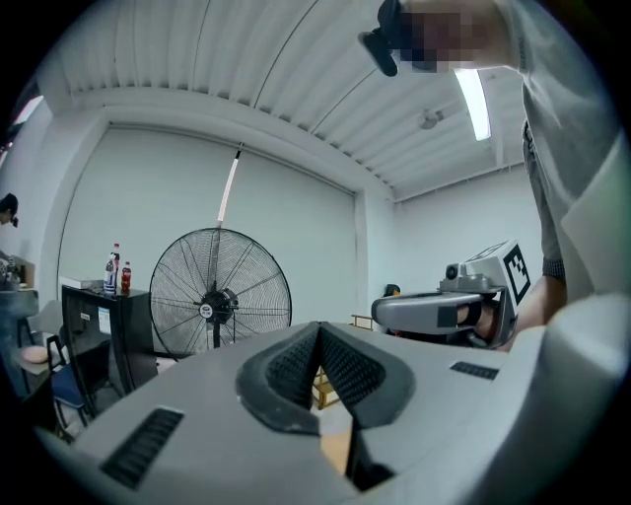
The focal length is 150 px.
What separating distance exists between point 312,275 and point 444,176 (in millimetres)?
2442

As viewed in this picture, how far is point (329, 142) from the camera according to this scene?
1558mm

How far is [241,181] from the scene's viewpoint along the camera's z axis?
124.8 cm

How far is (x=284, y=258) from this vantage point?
55.17 inches

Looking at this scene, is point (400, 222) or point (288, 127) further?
point (400, 222)

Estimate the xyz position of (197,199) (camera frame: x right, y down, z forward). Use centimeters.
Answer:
(-100.9, -43.2, 102.3)

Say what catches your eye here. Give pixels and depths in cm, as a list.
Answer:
- fan (218, 305): 59.9 cm

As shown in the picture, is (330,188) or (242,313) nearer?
(242,313)

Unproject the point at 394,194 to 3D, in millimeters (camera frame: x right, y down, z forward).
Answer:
(1400, -999, 2379)

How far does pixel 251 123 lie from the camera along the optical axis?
1103 mm

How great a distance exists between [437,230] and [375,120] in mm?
1771

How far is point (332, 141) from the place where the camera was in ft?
5.04

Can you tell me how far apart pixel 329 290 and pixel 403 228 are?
1742mm

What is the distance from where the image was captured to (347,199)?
202.6 cm

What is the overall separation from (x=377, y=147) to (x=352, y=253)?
55.44 inches

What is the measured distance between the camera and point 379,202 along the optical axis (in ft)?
7.10

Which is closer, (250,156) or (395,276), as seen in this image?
(250,156)

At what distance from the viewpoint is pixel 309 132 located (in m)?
1.43
